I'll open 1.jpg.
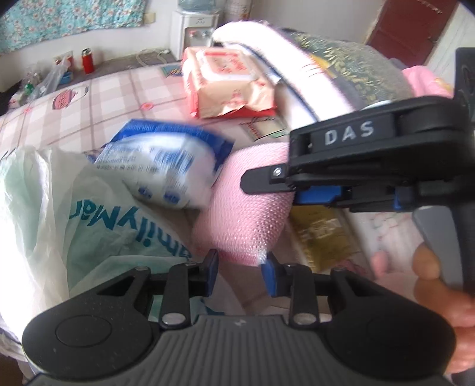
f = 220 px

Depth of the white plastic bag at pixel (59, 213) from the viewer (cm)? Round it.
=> 9
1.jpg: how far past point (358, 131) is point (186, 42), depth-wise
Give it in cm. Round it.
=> 111
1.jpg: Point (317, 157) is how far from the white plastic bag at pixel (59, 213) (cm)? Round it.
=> 13
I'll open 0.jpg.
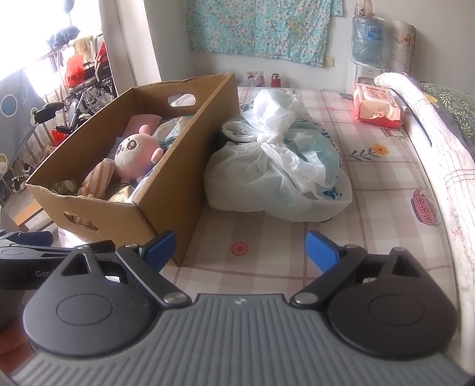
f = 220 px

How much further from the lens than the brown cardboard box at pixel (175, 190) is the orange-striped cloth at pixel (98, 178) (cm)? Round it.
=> 8
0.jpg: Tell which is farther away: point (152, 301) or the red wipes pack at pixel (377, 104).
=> red wipes pack at pixel (377, 104)
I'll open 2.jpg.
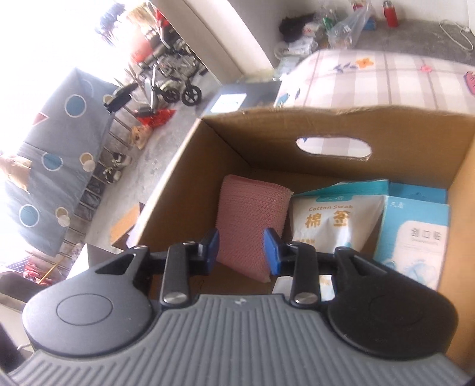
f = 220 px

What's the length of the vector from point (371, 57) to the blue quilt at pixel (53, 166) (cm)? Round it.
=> 273
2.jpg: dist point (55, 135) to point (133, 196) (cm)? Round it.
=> 124
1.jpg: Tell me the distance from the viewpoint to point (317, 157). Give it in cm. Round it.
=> 8
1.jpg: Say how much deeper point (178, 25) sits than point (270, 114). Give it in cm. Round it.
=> 79
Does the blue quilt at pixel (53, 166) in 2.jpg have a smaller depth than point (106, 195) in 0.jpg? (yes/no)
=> No
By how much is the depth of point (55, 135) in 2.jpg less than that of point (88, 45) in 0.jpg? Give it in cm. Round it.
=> 33
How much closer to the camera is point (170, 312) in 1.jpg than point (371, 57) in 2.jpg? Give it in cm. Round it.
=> 26
